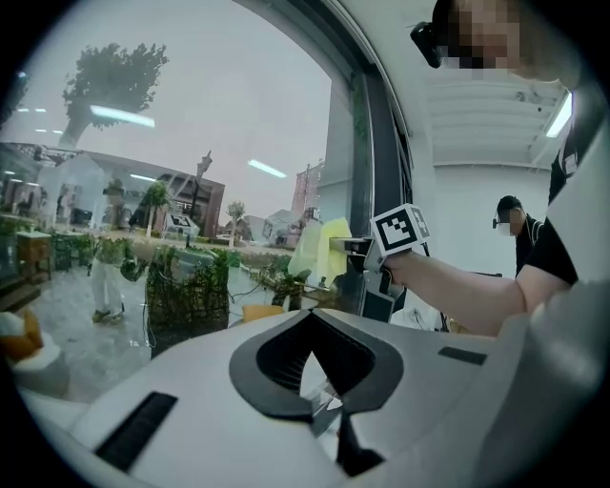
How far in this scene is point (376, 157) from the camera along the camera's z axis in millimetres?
608

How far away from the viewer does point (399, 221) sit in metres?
0.201

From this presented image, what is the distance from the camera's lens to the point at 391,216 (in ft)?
0.682

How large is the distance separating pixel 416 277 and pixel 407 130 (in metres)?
1.812

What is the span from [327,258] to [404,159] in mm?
1043

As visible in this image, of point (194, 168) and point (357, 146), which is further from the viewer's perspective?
point (357, 146)

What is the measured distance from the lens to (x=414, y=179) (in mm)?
1220

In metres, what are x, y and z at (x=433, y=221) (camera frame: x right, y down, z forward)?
(1.223, -0.181, 1.123)

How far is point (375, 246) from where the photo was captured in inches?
9.24

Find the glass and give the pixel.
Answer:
[191,114]

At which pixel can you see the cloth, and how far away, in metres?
[320, 251], 0.321 metres

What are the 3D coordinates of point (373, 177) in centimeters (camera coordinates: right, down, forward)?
(30.9, -29.3, 60.6)

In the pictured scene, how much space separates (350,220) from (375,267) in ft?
1.357

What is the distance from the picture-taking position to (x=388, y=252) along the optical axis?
210 millimetres

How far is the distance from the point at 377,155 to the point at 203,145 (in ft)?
2.338

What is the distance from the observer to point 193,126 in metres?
0.216

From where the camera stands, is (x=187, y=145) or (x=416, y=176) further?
(x=416, y=176)

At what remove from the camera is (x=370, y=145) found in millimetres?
623

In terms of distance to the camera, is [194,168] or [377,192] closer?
[194,168]
